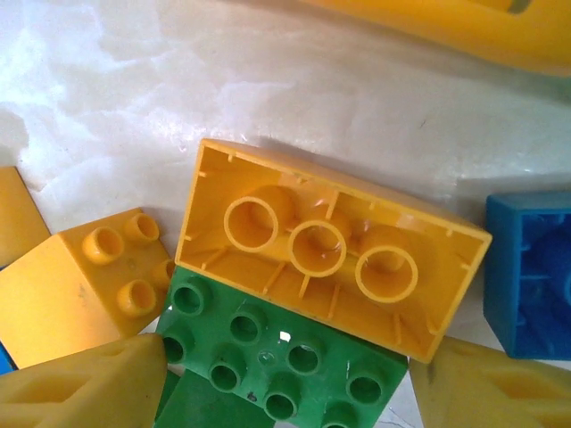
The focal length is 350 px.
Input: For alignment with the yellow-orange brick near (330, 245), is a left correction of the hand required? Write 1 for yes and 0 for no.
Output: 0
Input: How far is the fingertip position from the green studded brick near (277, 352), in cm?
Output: About 0.4 cm.
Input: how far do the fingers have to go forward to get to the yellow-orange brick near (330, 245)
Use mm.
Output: Approximately 7 mm.
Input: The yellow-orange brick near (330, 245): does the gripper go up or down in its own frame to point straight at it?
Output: Up.
